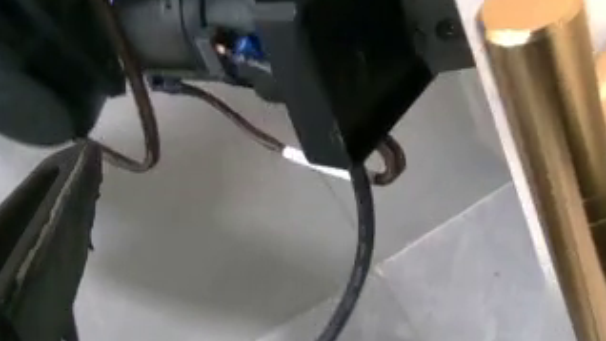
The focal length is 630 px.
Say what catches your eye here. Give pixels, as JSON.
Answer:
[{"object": "handle", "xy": [578, 200]}]

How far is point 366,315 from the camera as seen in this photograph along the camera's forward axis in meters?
0.910

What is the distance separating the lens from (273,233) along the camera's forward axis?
2.574 ft

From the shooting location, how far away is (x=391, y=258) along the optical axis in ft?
2.977

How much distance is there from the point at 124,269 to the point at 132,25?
59.0 cm

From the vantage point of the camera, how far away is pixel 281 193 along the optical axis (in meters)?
0.742

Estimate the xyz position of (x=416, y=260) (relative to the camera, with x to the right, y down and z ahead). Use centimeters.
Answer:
(16.7, 13.3, 91.8)

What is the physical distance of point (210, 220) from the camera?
0.746m

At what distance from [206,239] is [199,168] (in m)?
0.114

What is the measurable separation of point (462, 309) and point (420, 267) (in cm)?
9.6

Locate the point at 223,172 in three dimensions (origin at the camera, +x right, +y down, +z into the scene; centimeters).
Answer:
(-8.8, 0.3, 70.1)

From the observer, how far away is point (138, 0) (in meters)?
0.219

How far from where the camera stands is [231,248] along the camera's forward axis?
2.578ft

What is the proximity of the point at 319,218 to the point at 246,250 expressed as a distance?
102mm

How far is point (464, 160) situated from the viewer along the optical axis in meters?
0.792
